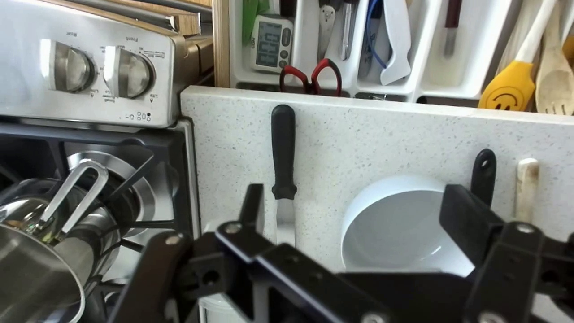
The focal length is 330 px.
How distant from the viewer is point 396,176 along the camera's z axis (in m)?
0.438

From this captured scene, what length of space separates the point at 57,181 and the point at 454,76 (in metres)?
0.581

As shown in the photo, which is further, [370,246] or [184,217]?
[370,246]

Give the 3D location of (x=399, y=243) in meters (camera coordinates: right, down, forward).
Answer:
(0.165, 0.120, 0.492)

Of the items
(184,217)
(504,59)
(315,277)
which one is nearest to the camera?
(315,277)

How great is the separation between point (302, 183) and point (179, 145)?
0.168 m

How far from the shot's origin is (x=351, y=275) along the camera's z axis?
0.316 feet

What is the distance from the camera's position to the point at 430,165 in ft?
1.409

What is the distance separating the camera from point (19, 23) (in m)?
0.367

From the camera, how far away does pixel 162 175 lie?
0.468 metres

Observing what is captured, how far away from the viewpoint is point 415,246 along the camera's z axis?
0.492 metres

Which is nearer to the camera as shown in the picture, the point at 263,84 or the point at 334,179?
the point at 334,179

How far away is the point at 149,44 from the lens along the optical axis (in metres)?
0.373

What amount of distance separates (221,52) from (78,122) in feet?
0.650

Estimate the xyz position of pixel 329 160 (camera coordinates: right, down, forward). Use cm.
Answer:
(5.4, -0.3, 43.4)

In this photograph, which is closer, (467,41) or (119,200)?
(119,200)

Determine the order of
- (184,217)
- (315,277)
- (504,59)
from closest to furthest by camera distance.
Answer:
(315,277) → (184,217) → (504,59)

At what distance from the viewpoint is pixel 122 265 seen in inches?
19.60

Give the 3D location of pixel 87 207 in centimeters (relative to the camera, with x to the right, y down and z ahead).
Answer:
(-23.4, 5.1, 38.2)

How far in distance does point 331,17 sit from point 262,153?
9.11 inches

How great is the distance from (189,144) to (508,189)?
1.392ft

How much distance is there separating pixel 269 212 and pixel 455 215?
347 mm

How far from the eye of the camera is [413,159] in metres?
0.427
